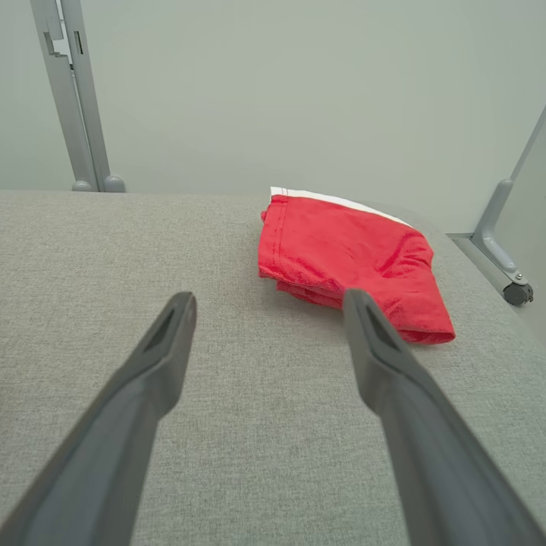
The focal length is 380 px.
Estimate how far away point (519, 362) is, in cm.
28.6
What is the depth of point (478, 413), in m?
0.245
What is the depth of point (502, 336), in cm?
30.7
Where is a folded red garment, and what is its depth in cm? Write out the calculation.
Pixel: (355, 258)
Opposite edges: (261, 224), (440, 294)
Span in pixels = √((440 - 261)² + (294 - 224)²) = 192 px
True span ≈ 15.3 cm
Distance = focal length · true span / span in pixels = 380 · 15.3 / 192 = 30.3 cm
